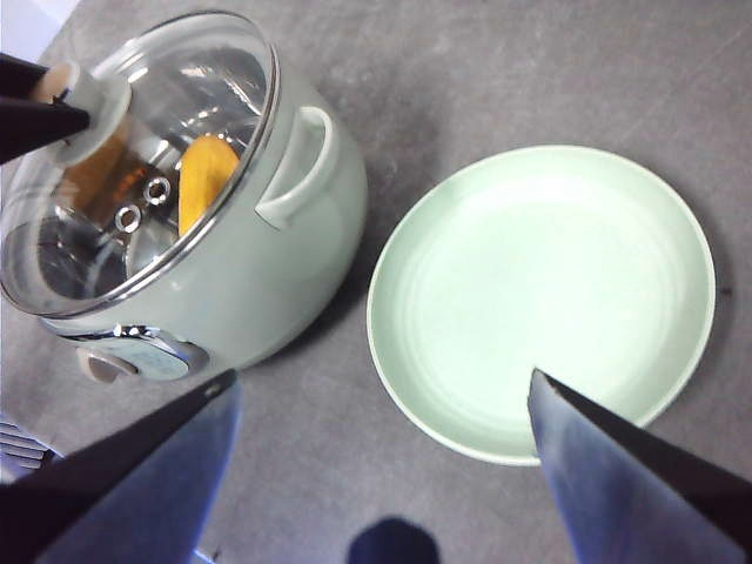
- To tow the pale green plate at (555, 259) closer to the centre of the photo, which side of it should the rope be tied to, left or right?
- Left
- Starting from the middle of the photo, should the arm slide left or right to avoid the lid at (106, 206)?
- Right
- Compared with the right side of the image, does the left side show more or less of the pale green plate at (555, 259)?
- Less
